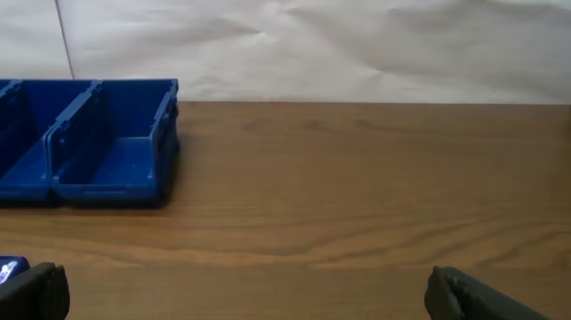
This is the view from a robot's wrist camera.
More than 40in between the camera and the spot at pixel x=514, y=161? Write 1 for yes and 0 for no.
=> 0
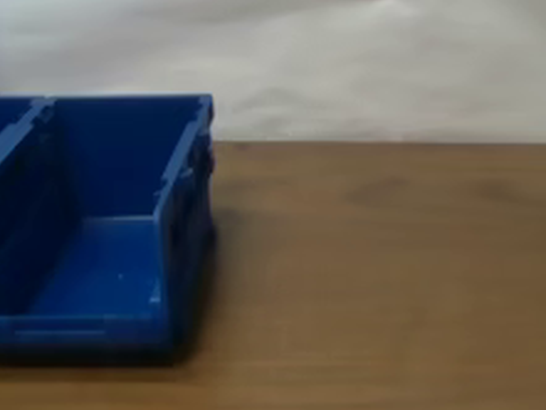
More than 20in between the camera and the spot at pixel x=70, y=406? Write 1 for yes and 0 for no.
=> 0
